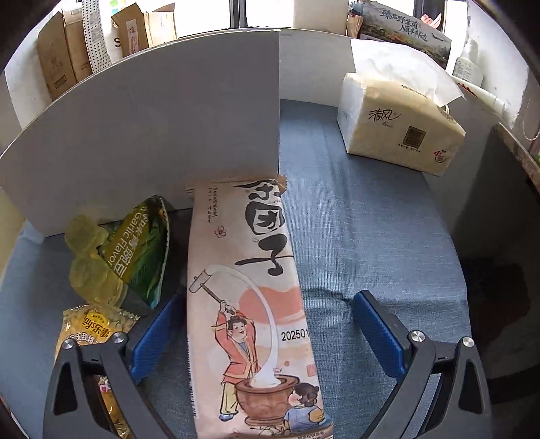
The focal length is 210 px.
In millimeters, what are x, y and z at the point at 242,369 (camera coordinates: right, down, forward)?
(-10, 55, 71)

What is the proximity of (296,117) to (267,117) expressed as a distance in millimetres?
172

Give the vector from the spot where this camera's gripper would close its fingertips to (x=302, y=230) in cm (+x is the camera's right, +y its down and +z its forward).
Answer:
(2.5, -3.9, 1.6)

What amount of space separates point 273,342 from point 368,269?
0.278ft

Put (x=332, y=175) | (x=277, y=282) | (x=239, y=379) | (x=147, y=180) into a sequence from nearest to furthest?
(x=239, y=379), (x=277, y=282), (x=147, y=180), (x=332, y=175)

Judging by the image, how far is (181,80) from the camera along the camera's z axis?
77mm

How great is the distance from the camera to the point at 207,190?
130 millimetres

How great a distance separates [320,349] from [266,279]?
0.053 meters

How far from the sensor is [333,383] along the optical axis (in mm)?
89

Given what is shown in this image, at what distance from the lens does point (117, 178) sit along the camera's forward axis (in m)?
0.116

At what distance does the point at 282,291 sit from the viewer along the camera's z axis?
92 millimetres

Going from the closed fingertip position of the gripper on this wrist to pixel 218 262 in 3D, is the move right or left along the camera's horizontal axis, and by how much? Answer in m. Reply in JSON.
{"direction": "left", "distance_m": 0.025}

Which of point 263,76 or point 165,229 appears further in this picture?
point 165,229

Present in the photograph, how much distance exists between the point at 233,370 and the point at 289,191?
0.135 meters

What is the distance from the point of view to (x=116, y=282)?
4.43 inches

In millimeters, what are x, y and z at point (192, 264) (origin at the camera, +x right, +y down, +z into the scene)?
(-38, 16, 101)

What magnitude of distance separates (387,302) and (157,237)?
147mm

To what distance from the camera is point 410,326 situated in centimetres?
10.3

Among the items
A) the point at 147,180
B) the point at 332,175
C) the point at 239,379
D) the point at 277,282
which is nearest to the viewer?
the point at 239,379

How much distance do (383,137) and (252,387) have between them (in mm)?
225

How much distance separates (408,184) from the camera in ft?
0.581

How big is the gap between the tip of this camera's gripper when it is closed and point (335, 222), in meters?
0.071

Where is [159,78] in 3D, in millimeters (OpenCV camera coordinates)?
(-53, -78, 72)

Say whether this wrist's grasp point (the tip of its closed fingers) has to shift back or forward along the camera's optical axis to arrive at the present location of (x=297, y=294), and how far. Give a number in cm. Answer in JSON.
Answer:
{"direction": "back", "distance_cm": 3.8}

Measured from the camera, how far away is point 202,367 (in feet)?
0.234

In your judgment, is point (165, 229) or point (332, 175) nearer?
point (165, 229)

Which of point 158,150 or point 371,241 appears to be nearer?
point 158,150
